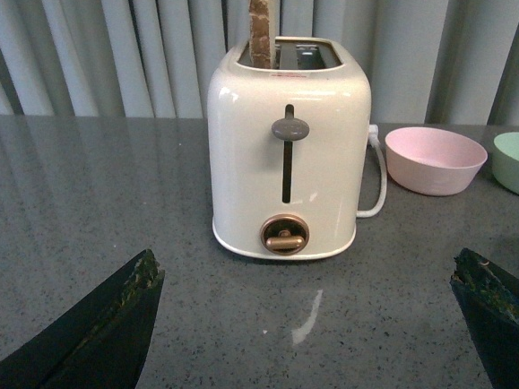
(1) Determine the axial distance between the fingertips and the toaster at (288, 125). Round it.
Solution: Along the gripper's pointing direction, the toaster at (288, 125) lies ahead of the fingertips by 14 centimetres.
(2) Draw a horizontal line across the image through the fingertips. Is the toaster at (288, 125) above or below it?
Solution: In the image, the toaster at (288, 125) is above the fingertips.
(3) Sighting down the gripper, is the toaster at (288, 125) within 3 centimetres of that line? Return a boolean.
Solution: True
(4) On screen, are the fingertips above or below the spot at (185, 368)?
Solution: In the frame, the fingertips are above the spot at (185, 368).
